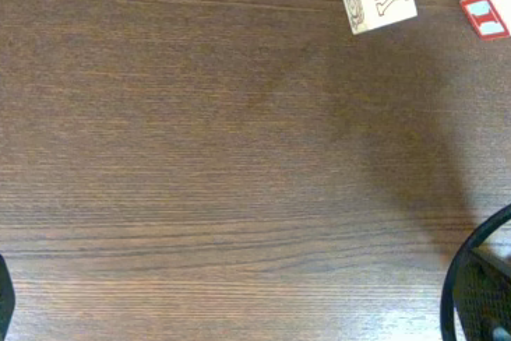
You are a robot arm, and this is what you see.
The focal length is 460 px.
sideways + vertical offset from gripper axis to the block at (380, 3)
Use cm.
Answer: 8.2 centimeters to the right and 1.7 centimeters up in the tool frame.
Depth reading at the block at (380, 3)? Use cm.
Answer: Roughly 25.9 centimeters.
